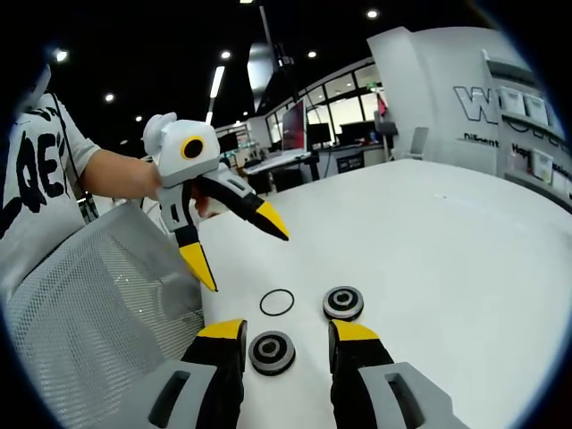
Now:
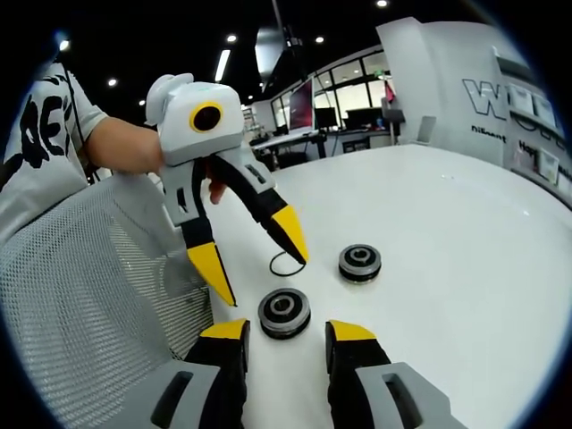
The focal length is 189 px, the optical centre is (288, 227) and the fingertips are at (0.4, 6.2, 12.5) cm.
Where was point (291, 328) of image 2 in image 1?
[279, 367]
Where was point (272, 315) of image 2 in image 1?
[260, 356]
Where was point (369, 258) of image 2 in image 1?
[352, 300]
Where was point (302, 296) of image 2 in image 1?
[287, 338]
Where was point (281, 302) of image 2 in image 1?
[268, 345]
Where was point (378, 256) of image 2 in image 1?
[360, 296]
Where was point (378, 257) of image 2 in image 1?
[360, 298]
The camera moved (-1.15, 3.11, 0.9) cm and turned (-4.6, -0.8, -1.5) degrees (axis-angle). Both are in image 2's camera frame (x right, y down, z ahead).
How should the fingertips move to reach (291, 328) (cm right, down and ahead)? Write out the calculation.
Same point in image 1: (279, 367)
Lens distortion: too large to triangulate
Depth by eye ≈ 12.4 cm
Right of the camera ≈ 0.3 cm
Down from the camera ≈ 7.4 cm
From the fingertips = (right, down, depth) − fingertips = (0.3, 7.4, 12.4) − (0.4, 6.2, 12.5) = (-0.1, 1.2, -0.1) cm
Between the fingers? maybe
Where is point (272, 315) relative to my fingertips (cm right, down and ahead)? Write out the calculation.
Same point in image 1: (260, 356)
Lens distortion: too large to triangulate
Depth by eye ≈ 13.4 cm
Right of the camera ≈ -1.2 cm
Down from the camera ≈ 6.8 cm
From the fingertips = (right, down, depth) − fingertips = (-1.2, 6.8, 13.4) − (0.4, 6.2, 12.5) = (-1.6, 0.6, 0.9) cm
Between the fingers? maybe
